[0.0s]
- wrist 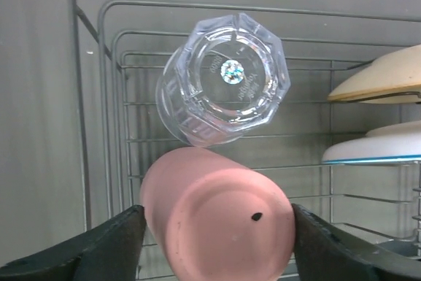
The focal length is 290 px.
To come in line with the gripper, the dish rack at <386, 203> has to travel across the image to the left.
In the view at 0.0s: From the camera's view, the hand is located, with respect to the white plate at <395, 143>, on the left.
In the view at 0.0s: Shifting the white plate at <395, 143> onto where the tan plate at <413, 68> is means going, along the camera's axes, 0.8 cm to the right, 4.0 cm up and 0.2 cm back.
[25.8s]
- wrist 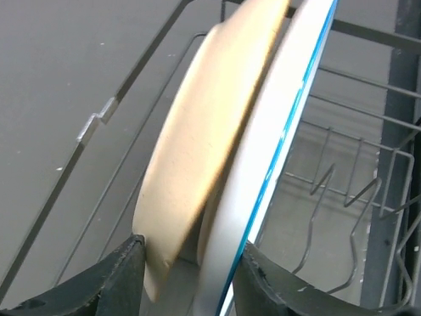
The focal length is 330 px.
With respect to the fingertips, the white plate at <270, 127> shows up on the right side of the frame.
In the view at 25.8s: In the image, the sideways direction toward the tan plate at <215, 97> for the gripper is right.
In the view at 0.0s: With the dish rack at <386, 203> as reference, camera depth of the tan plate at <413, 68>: closer.
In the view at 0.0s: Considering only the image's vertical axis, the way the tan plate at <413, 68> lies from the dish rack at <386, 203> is up.
